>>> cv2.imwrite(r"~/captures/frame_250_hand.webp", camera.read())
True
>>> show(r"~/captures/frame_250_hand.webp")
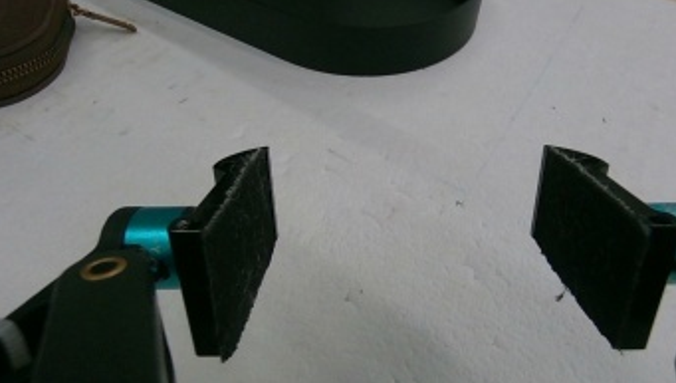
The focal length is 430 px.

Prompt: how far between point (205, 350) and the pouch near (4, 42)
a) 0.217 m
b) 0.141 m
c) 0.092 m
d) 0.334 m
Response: a

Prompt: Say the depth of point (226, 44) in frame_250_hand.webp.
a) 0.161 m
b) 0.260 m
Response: b

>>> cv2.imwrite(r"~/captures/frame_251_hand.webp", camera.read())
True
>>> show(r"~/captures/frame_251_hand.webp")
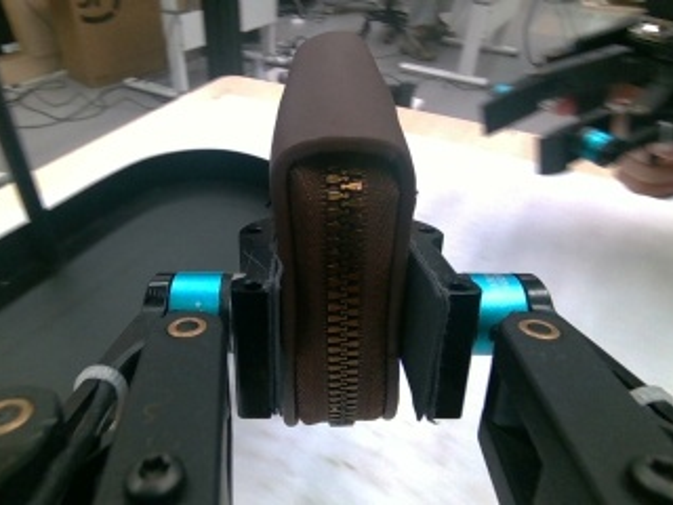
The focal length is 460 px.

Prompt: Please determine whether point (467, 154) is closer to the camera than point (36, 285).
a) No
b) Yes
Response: a

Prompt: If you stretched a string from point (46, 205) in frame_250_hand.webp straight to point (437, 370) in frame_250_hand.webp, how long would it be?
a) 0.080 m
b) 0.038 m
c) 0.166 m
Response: c

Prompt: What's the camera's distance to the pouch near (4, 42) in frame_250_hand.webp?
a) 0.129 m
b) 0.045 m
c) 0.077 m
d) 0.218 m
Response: d

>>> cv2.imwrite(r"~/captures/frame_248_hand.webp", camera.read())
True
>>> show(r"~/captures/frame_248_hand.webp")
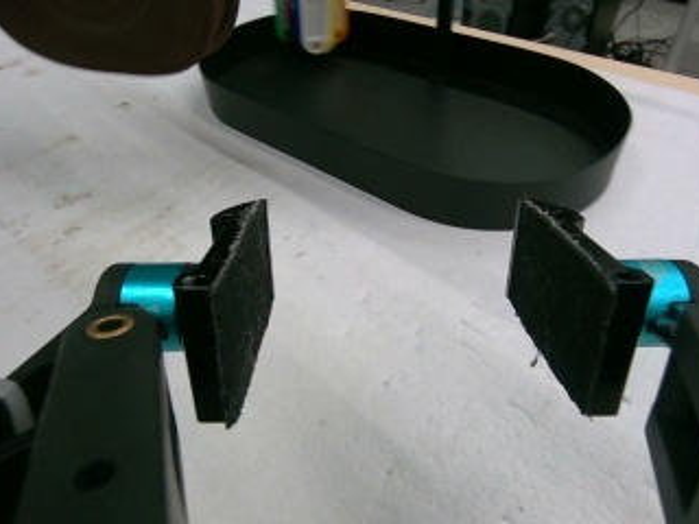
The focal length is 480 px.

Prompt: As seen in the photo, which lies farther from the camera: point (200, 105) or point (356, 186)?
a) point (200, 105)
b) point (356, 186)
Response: a

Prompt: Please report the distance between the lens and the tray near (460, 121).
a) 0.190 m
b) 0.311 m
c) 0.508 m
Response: b

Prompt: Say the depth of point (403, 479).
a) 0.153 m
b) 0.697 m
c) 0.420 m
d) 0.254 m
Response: a

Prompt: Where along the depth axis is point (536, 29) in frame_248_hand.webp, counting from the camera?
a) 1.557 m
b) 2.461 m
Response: a

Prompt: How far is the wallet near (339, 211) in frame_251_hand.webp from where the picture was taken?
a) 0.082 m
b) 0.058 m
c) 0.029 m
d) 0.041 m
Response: a

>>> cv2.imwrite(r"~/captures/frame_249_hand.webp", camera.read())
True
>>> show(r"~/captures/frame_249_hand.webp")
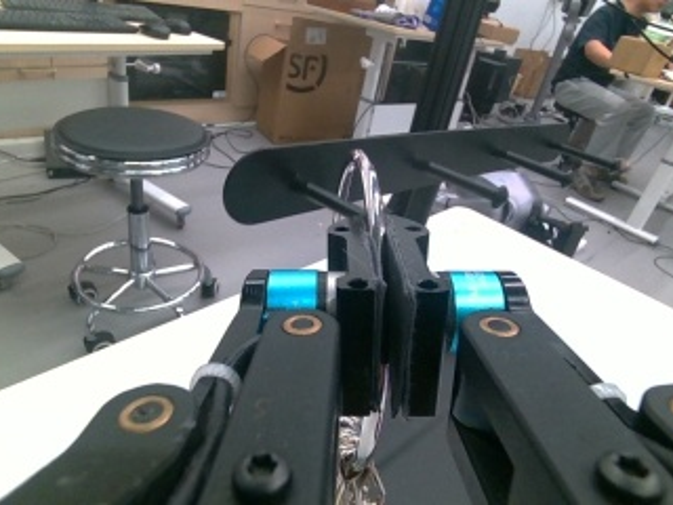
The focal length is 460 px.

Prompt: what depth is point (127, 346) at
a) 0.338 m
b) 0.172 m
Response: a

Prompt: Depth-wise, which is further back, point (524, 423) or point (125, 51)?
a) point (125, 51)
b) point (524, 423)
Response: a

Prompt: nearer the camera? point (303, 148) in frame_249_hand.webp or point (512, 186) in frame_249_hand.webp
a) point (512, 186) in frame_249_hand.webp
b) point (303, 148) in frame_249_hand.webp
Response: b

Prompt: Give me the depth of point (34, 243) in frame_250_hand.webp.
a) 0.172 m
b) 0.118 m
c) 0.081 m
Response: a

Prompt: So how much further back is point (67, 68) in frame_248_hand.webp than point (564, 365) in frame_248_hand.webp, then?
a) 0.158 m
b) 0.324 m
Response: b

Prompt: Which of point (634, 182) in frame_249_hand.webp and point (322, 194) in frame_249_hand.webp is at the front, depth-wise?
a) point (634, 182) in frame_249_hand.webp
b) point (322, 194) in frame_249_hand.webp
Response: b

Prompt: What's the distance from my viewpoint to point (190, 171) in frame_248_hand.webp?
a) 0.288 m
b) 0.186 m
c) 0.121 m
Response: a

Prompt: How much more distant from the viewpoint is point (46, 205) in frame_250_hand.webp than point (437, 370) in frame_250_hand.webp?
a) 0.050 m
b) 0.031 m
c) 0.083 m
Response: a

